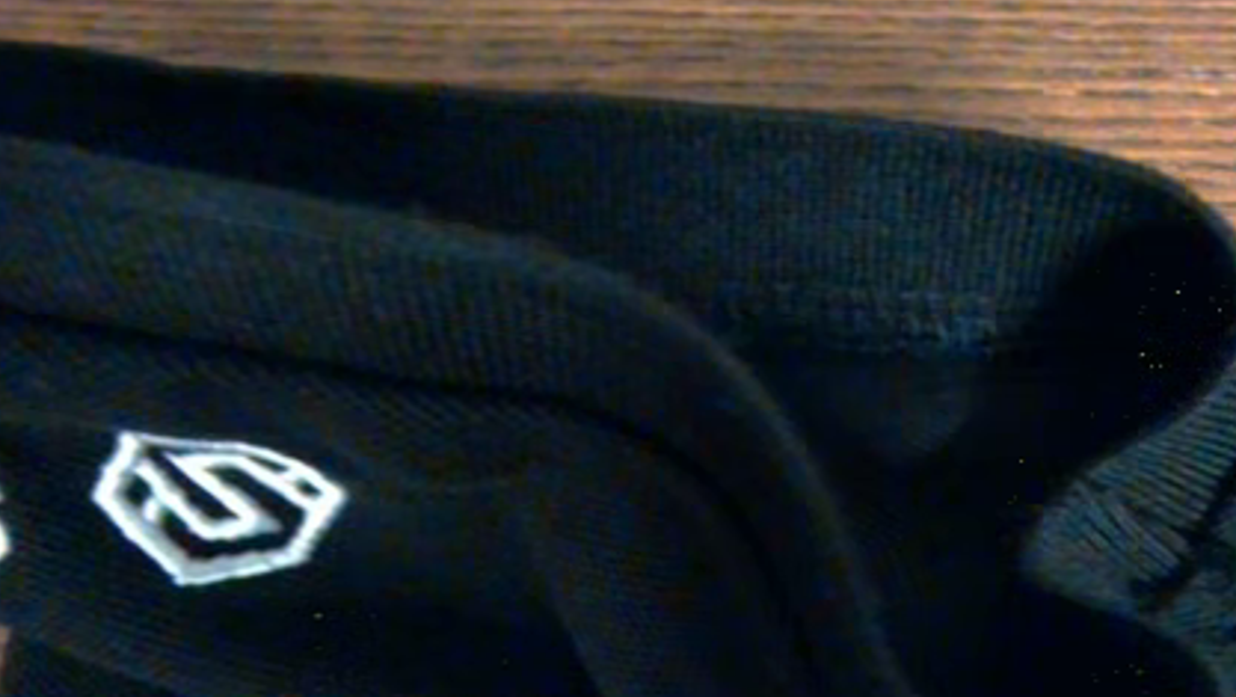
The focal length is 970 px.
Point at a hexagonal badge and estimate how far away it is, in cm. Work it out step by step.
Location: (214, 502)
Endpoints: (95, 503), (328, 524)
Span in the image = √((328 - 95)² + (524 - 503)²) = 234 px
Real span ≈ 2.2 cm
Distance from the camera = focal length × real span / span in the image = 970 × 2.2 / 234 = 9.1 cm
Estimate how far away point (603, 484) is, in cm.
8.6
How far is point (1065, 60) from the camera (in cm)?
9.4
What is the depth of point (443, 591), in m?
0.093
